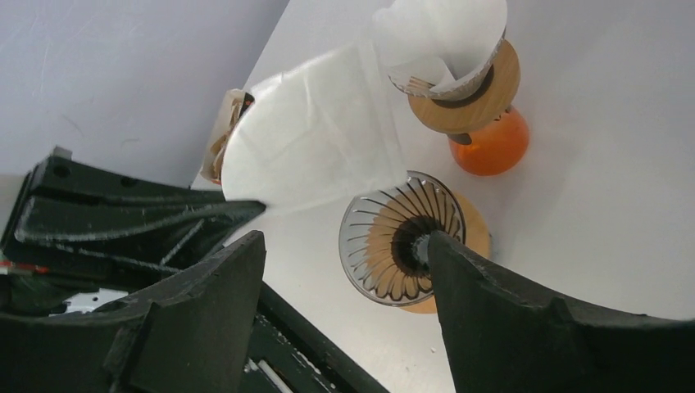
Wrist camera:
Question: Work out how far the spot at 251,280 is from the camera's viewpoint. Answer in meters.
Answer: The spot at 251,280 sits about 0.126 meters away.

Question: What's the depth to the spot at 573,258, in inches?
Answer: I'd estimate 13.8 inches.

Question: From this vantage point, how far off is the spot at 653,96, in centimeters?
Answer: 35.5 centimeters or so.

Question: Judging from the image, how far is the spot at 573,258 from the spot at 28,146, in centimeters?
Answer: About 81.3 centimeters.

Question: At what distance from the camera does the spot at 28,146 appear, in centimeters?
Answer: About 58.7 centimeters.

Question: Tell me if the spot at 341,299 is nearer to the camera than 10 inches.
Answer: no

